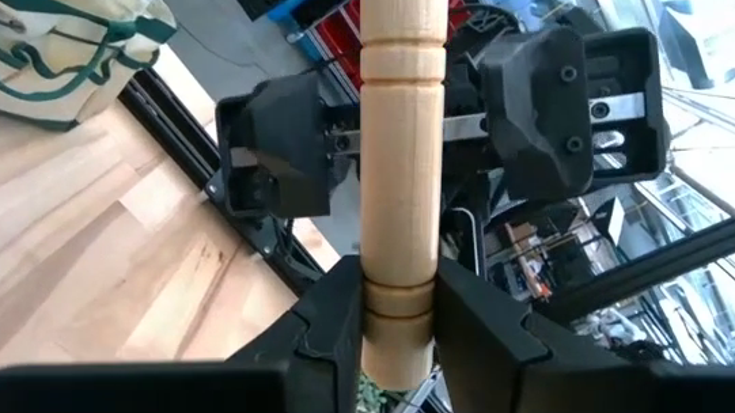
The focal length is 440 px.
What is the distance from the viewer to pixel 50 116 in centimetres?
38.5

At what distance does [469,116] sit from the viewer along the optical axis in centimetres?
18.2

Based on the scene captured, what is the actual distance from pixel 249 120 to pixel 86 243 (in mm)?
342

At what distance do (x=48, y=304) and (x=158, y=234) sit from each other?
14.1cm

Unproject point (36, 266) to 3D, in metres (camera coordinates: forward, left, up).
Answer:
(0.336, 0.260, -0.047)

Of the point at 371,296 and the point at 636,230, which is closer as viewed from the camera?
the point at 371,296

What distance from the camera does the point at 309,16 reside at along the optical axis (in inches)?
159.29

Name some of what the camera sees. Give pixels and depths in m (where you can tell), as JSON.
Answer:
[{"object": "grooved ring", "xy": [398, 296]}, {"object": "wooden handle", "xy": [402, 133], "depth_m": 0.089}]

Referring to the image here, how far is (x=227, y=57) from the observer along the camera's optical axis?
2838 mm

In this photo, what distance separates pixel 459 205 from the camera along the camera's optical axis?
0.696 feet

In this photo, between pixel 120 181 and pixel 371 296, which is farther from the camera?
pixel 120 181

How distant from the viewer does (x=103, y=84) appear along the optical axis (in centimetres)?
35.4

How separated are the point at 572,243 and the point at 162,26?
5.297m

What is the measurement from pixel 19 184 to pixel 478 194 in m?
0.372

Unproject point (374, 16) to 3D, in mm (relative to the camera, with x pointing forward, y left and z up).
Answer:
(85, -1, 37)

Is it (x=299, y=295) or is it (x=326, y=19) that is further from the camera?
(x=326, y=19)

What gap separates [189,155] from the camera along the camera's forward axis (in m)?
0.548

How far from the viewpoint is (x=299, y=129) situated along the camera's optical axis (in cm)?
15.7
